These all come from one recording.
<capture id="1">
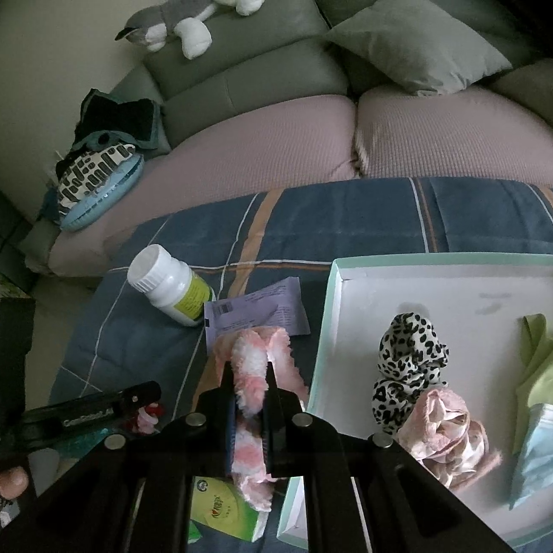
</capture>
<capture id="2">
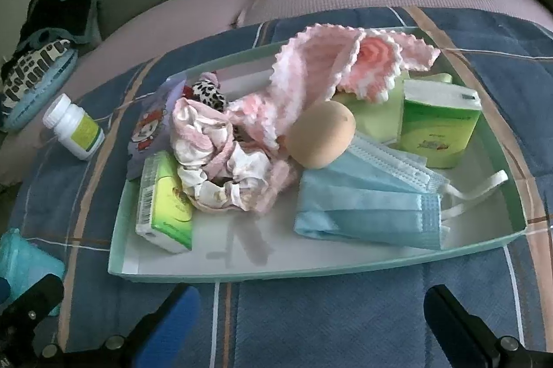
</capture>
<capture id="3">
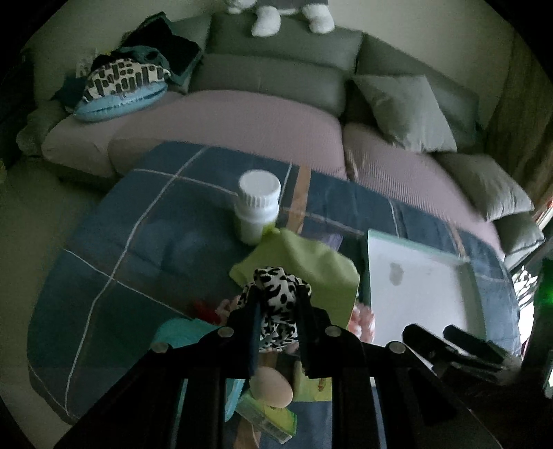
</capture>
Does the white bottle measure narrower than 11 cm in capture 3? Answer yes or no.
yes
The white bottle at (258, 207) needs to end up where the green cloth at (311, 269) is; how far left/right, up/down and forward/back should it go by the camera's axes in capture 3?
right: 5.6 cm, down: 6.7 cm and back: 2.7 cm
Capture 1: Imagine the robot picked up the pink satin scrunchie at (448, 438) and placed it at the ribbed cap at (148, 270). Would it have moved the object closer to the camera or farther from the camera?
farther
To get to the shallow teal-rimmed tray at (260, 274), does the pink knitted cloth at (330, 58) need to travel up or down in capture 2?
down
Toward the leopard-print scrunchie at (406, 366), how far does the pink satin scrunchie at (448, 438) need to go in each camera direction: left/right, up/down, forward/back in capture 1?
left: 1.0 cm, up: 3.4 cm and forward: 4.1 cm
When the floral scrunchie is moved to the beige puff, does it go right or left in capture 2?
right
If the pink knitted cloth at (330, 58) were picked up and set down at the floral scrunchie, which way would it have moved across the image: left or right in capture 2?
left
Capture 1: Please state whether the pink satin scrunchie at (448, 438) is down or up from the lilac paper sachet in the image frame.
down
